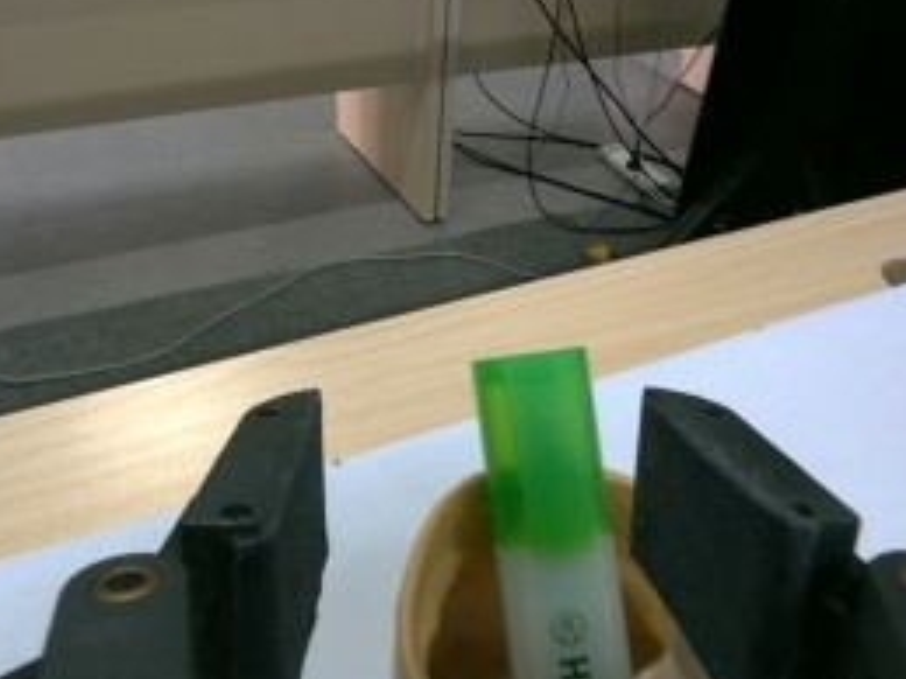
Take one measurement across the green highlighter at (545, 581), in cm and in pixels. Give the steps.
Real span ≈ 2.3 cm
Opposite edges: (503, 587), (617, 572)
Span in pixels = √((617 - 503)² + (587 - 572)²) = 115 px
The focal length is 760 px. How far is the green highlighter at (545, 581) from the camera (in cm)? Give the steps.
Depth = focal length · real span / span in pixels = 760 · 2.3 / 115 = 15.2 cm
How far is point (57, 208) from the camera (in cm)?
187.6
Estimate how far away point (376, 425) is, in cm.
32.5
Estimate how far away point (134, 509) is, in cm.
28.6
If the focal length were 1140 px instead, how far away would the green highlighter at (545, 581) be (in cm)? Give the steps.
Depth = focal length · real span / span in pixels = 1140 · 2.3 / 115 = 22.8 cm
